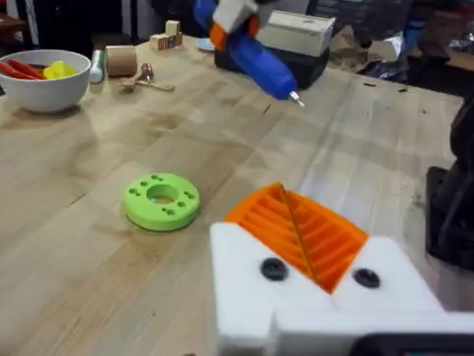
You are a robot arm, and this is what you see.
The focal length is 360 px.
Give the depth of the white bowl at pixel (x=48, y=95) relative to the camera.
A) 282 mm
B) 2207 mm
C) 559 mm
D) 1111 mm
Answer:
C)
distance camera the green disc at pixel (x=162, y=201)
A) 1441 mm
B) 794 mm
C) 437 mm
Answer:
C)
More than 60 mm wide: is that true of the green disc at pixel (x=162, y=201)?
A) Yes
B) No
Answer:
A)
